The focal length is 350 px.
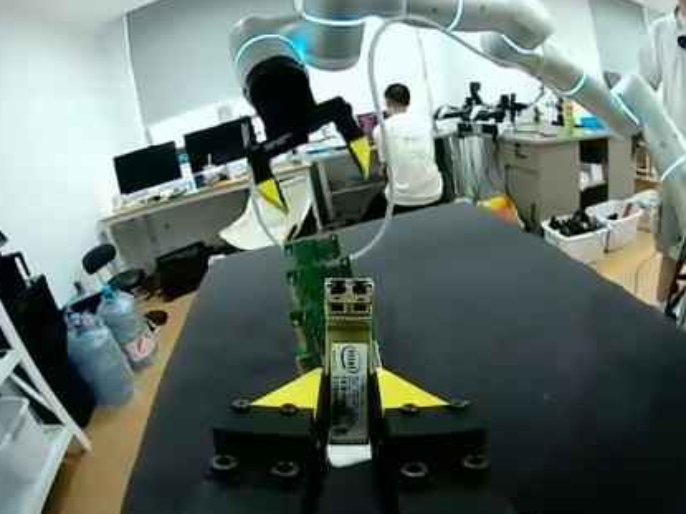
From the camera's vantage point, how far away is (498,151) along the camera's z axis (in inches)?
84.97

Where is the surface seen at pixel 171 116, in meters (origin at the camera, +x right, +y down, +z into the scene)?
(-1.625, -1.301, 2.794)

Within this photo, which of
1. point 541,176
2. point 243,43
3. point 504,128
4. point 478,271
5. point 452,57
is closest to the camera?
point 243,43

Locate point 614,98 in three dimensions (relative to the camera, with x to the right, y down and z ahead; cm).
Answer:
(64.6, -36.9, 57.5)

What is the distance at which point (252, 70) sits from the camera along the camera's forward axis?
32.8 cm

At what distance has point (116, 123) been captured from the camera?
2.654 metres

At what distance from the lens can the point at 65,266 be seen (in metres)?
1.759

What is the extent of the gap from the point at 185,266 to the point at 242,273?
7.066 feet

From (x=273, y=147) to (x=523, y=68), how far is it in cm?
56.6

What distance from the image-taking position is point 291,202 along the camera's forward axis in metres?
2.238

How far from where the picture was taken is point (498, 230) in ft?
2.240

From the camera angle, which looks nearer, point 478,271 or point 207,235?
point 478,271

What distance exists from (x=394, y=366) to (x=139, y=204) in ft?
8.842

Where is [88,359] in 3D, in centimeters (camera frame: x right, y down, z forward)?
(-119.9, 49.9, 127.0)

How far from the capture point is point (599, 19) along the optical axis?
2.692 metres

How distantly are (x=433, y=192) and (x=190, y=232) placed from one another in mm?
2211

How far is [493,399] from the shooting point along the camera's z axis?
31.2 cm

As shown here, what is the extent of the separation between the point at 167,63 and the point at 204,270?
77.51 inches

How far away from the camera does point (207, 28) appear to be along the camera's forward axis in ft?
8.217

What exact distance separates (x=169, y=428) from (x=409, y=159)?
2.131m

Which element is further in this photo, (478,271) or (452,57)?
(452,57)

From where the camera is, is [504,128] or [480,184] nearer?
[504,128]

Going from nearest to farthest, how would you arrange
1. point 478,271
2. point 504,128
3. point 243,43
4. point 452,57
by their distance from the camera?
point 243,43
point 478,271
point 504,128
point 452,57
